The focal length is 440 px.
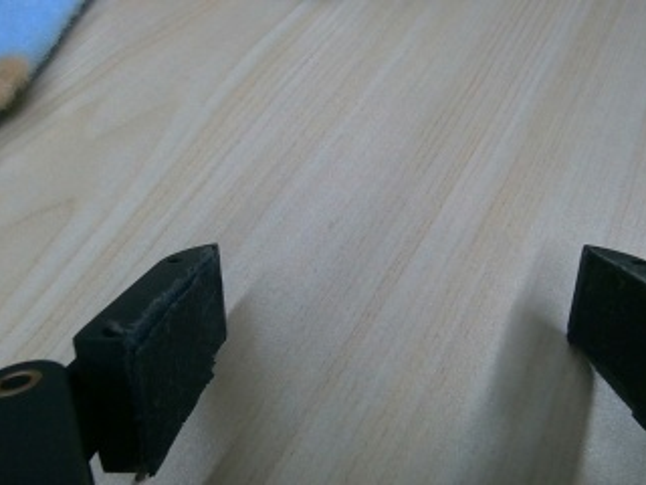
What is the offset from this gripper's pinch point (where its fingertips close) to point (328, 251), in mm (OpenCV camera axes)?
(-18, -4, 0)

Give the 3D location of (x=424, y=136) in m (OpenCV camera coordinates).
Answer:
(0.030, -0.031, 0.127)

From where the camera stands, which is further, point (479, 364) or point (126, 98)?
point (126, 98)

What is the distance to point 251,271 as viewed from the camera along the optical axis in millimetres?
111

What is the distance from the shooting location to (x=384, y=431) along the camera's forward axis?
3.57 inches

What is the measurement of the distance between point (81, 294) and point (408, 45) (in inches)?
4.88

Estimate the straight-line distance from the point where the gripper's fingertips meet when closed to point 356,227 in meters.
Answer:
0.015

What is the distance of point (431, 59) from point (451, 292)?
0.083 meters

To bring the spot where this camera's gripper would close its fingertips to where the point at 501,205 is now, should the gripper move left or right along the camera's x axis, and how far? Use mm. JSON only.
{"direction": "right", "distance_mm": 29}

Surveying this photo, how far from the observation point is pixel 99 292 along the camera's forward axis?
4.37 inches

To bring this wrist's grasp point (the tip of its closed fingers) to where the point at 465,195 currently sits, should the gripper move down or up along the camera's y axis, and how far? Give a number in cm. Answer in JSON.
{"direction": "up", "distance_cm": 1.9}

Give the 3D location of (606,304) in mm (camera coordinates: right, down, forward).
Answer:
(51, 11, 75)

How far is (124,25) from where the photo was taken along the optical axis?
6.29 inches

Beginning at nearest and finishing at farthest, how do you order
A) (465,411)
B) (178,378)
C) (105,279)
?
1. (178,378)
2. (465,411)
3. (105,279)

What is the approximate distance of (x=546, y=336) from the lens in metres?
0.097

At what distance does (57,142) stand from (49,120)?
0.41 inches

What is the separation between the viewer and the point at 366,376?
3.80 inches

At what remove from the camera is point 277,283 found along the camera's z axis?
0.356 ft

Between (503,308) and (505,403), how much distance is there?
0.022 metres

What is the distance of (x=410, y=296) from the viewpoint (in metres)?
0.104

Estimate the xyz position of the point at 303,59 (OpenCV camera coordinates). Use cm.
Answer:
(-0.6, -6.1, 14.6)

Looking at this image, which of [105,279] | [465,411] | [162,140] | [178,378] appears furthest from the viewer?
[162,140]

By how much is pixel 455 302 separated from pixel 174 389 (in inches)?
2.54

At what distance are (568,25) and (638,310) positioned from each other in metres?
0.124

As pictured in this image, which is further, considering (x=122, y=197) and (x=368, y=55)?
(x=368, y=55)

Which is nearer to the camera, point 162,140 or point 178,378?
point 178,378

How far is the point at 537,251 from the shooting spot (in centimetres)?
10.7
